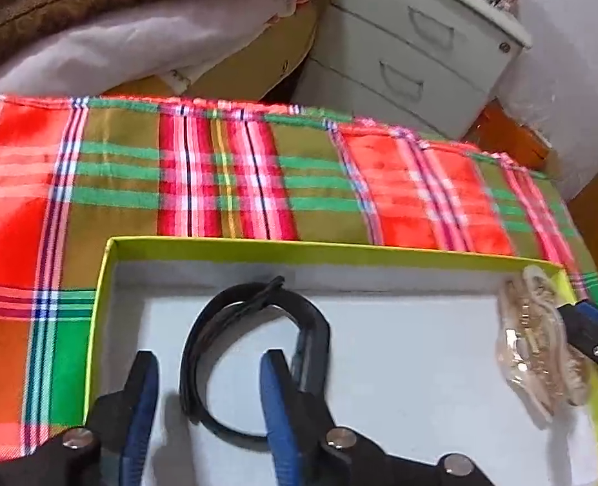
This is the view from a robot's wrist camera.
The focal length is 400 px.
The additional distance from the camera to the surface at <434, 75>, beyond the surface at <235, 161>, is 533mm.
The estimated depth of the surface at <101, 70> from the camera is 316mm.
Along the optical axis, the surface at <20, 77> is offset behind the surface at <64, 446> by 184mm.
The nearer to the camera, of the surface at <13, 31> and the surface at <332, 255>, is the surface at <332, 255>.
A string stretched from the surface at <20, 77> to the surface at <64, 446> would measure 315mm.
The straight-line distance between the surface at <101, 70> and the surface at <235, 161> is 218mm.
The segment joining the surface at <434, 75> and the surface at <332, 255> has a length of 729mm.
